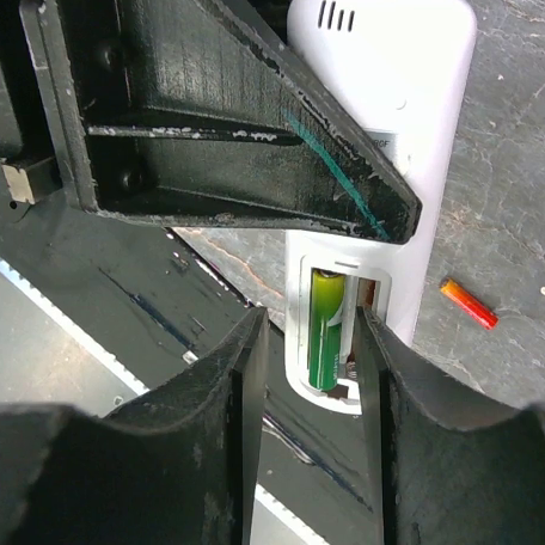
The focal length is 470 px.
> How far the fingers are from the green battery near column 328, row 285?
1.4 cm
